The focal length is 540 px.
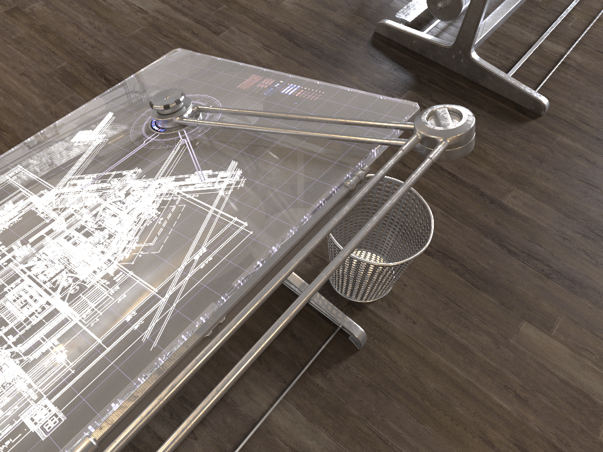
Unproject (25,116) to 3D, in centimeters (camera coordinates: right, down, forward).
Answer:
(-123, -49, 236)

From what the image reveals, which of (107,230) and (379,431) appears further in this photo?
(379,431)

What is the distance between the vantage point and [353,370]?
1.80 m

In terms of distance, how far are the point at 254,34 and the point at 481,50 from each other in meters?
1.22

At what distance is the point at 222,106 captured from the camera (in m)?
1.39

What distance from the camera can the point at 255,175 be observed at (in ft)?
3.76

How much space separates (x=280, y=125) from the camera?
4.16 ft

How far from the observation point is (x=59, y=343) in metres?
0.91

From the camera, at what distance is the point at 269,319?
188 centimetres

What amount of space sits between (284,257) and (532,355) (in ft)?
4.20

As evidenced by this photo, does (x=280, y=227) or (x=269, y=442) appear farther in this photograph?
(x=269, y=442)

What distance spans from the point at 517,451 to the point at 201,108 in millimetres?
1393

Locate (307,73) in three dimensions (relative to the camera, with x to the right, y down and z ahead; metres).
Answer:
(0.03, -0.76, 2.64)

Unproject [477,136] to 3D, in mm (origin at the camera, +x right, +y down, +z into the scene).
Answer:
(810, -414, 2456)

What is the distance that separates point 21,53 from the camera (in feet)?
8.55

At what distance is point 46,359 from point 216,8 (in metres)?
2.47

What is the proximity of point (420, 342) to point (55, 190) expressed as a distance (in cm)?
126

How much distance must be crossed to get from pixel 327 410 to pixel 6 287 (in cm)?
105

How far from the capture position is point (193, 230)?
1055 mm

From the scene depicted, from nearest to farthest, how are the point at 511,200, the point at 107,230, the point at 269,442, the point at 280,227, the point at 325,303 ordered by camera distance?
the point at 280,227, the point at 107,230, the point at 269,442, the point at 325,303, the point at 511,200

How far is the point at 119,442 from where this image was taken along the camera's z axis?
697 mm

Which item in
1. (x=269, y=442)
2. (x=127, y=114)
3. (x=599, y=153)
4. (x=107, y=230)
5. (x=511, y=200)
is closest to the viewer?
(x=107, y=230)

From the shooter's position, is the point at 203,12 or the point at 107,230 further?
the point at 203,12
